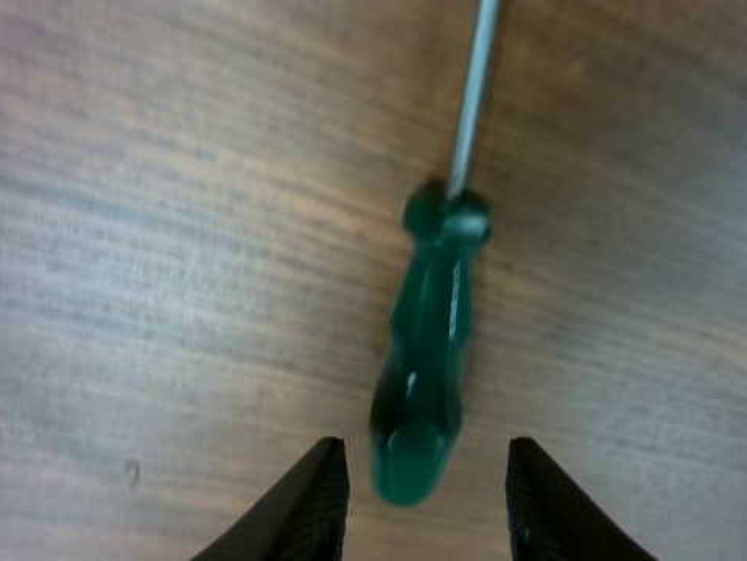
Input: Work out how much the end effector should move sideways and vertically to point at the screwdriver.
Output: Left by 0.2 cm, then up by 0.3 cm.
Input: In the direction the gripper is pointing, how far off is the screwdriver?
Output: Approx. 0.8 cm.
